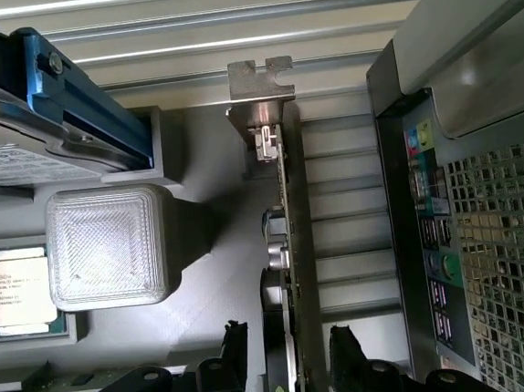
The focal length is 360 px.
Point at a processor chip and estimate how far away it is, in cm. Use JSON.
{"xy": [15, 285], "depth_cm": 20.6}
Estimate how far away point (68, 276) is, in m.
0.082
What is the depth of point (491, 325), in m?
0.152
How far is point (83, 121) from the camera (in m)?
0.121
